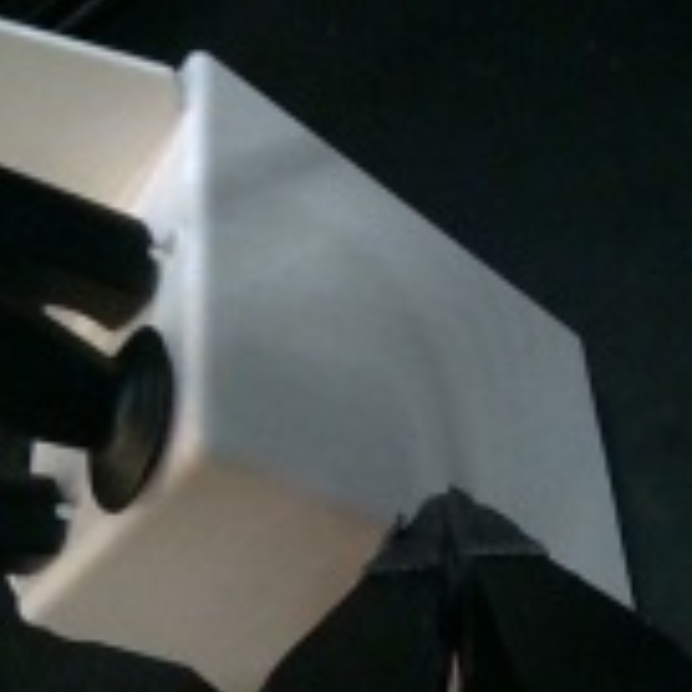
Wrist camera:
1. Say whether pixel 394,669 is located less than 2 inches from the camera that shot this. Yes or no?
no
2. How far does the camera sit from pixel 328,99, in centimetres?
32.8 centimetres
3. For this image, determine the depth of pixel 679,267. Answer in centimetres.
24.4 centimetres
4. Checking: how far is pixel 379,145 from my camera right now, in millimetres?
308 millimetres
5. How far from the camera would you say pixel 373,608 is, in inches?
3.9 inches
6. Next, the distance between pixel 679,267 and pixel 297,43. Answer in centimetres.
18.0 centimetres
